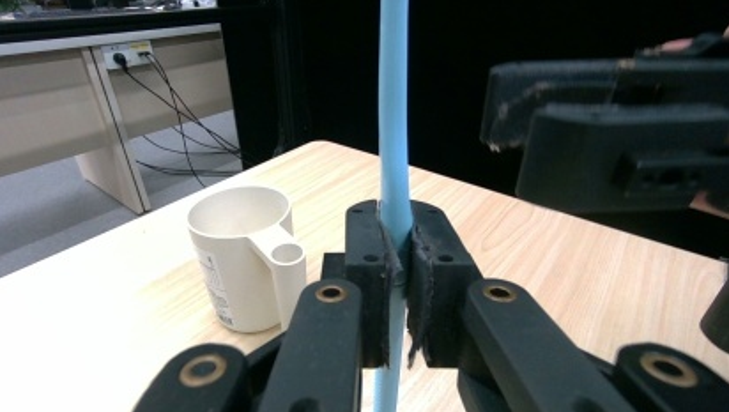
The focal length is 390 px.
### What's the camera's distance to the spot at x=200, y=183?
Somewhere near 169.8 cm.

### Determine the additional camera distance of the spot at x=15, y=246 over the spot at x=450, y=198.
86.5 cm more distance.

### Depth reading at the spot at x=551, y=375?
Close to 5.1 cm.

### Not the pixel distance, the real one: how far is the spot at x=200, y=183 from the spot at x=623, y=69?
Approximately 177.2 cm.

### Give me the depth of the spot at x=48, y=78.
Somewhere near 115.9 cm.

